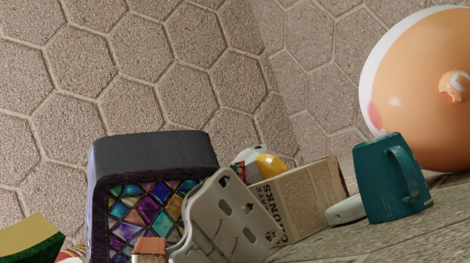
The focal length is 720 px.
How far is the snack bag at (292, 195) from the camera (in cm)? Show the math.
Edge pixels: (252, 193), (337, 160)
True size: about 13.9 cm
Apparent size = sqrt((337 - 252)^2 + (193 - 160)^2) = 91 px
Depth = focal length * true size / apparent size = 720 * 13.9 / 91 = 110.0 cm
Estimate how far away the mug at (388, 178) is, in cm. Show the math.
Edge pixels: (376, 138), (403, 217)
True size: about 10.7 cm
Apparent size = sqrt((403 - 376)^2 + (217 - 138)^2) = 83 px
Depth = focal length * true size / apparent size = 720 * 10.7 / 83 = 92.8 cm
